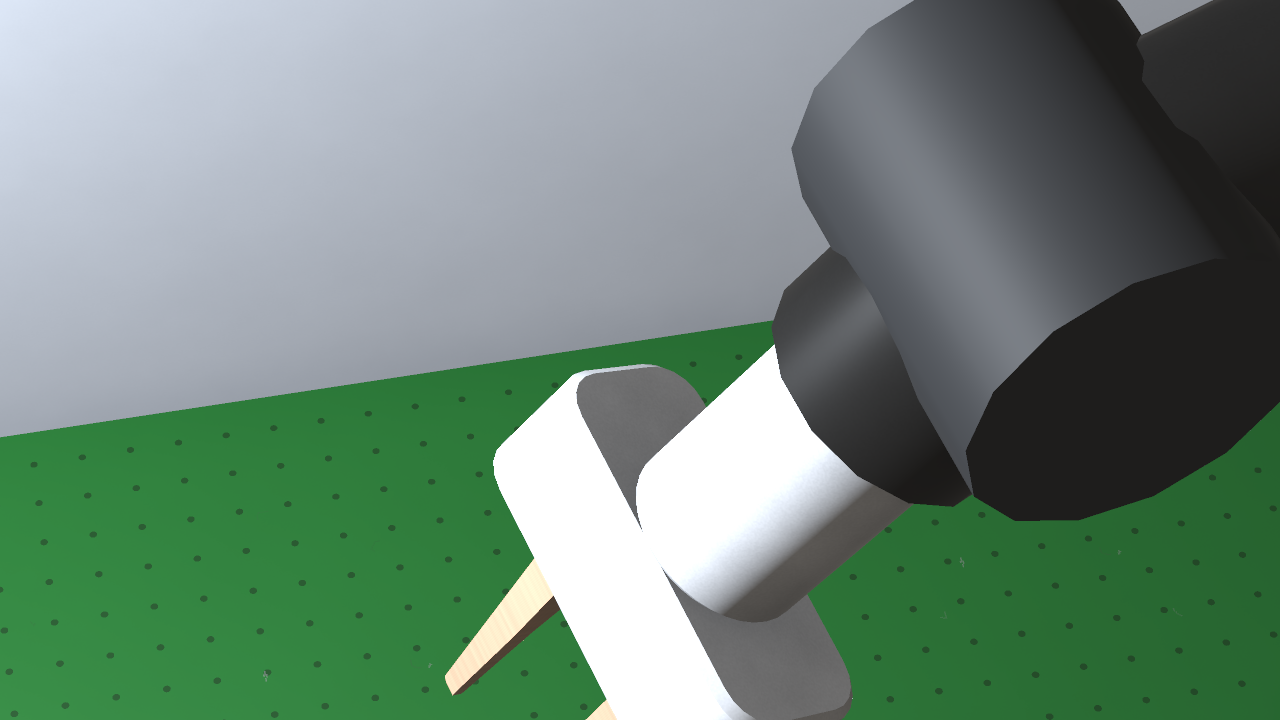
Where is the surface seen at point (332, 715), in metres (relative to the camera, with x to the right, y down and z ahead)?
(-0.128, 0.147, 1.431)

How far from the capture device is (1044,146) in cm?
85.8

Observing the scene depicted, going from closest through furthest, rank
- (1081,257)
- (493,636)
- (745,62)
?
(1081,257) < (493,636) < (745,62)

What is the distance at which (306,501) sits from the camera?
1.50 m

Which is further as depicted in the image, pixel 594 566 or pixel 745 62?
pixel 745 62

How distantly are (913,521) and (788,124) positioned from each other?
18.3 cm

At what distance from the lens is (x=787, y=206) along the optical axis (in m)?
1.51

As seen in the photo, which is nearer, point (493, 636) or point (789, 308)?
point (789, 308)

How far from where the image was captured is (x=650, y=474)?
97.8 centimetres

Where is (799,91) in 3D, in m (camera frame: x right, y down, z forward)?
(0.067, -0.113, 1.448)

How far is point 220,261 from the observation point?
1455 mm

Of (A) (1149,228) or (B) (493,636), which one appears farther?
(B) (493,636)

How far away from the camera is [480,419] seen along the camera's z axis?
1.53 m

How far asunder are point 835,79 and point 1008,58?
0.05 m

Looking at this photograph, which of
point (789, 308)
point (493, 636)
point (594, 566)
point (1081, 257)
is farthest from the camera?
point (493, 636)

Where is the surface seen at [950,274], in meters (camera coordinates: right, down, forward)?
(0.077, -0.021, 0.860)

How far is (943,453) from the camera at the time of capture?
908 millimetres

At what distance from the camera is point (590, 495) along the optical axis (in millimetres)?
986

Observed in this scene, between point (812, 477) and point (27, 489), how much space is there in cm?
64.7

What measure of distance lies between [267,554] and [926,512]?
0.29 m

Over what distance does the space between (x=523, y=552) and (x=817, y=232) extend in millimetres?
194

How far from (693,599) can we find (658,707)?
0.105 ft

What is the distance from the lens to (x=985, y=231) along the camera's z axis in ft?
2.80
